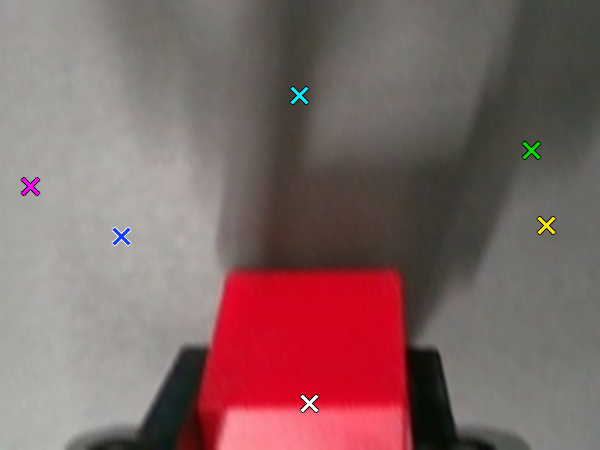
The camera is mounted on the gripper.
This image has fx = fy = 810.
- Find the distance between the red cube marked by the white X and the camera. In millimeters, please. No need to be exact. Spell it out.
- one hundred thirty-eight millimetres
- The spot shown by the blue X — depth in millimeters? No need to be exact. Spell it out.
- one hundred seventy millimetres
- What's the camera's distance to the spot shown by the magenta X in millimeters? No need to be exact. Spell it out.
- one hundred sixty-three millimetres
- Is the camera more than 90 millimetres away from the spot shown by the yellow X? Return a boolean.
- true
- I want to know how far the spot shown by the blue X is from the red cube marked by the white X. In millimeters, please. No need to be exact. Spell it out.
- fifty-seven millimetres
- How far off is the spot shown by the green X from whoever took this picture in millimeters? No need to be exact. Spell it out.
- one hundred fifty-four millimetres
